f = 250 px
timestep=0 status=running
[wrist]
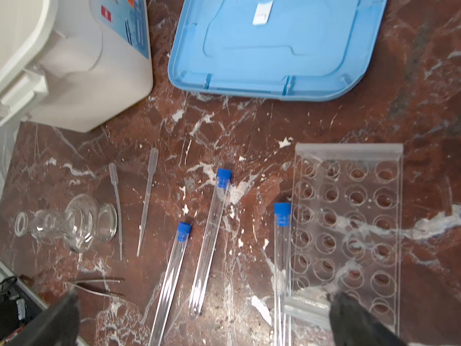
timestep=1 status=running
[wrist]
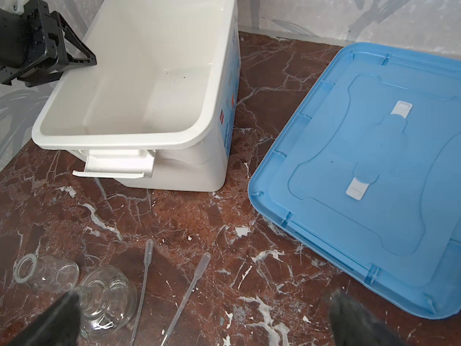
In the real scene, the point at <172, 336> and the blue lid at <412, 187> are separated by 13.7 inches, point to point.
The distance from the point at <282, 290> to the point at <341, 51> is 14.8 inches.
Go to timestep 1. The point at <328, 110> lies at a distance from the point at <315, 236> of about 7.5 inches.
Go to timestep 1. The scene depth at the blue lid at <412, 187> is 13.5 inches.
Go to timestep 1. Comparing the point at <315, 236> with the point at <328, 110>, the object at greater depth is the point at <328, 110>.
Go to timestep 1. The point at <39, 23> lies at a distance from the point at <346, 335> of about 14.6 inches.
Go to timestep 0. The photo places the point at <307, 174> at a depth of 10.0 inches.
